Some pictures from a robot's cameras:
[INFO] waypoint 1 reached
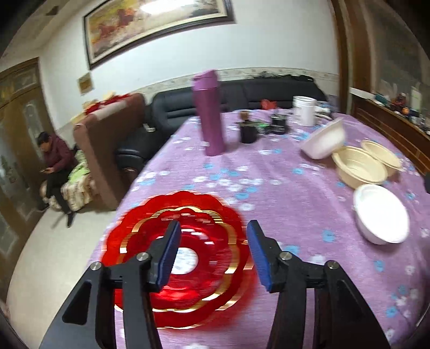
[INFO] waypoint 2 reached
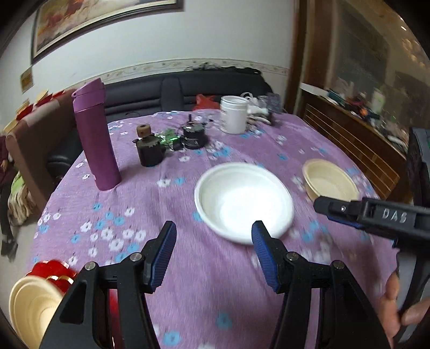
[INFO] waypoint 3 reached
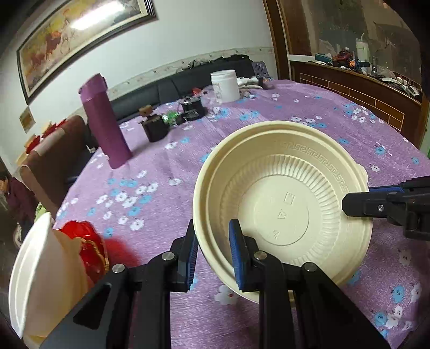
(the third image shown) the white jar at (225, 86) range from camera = 465 mm
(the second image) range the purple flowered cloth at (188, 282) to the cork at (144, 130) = 310 mm
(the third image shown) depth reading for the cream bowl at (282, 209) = 144 mm
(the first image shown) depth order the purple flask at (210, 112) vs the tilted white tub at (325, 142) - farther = The purple flask
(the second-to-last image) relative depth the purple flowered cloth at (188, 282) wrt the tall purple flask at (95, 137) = -50 mm
